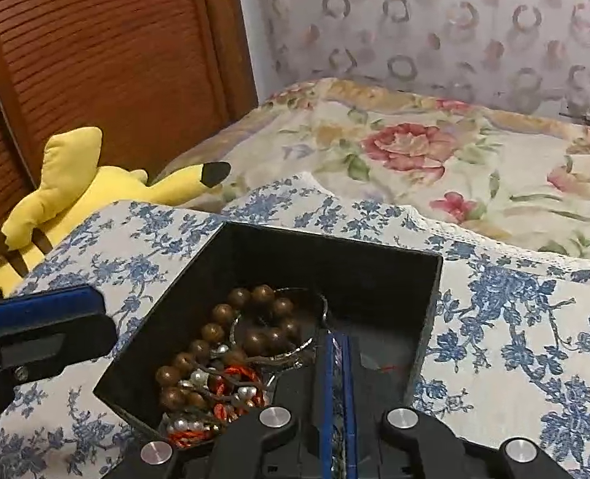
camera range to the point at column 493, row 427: 153 millimetres
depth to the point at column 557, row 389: 156 millimetres
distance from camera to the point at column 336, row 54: 1911 millimetres
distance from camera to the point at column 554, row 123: 964 millimetres
